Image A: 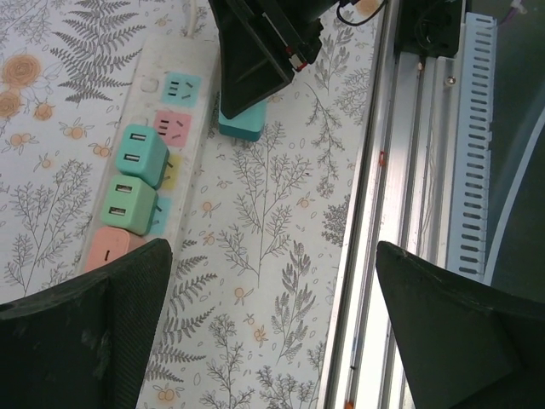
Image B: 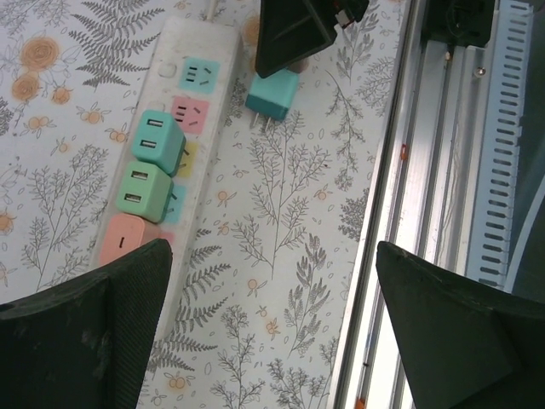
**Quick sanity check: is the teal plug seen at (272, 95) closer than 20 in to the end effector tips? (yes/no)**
yes

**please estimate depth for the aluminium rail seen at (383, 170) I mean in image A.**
roughly 13.7 in

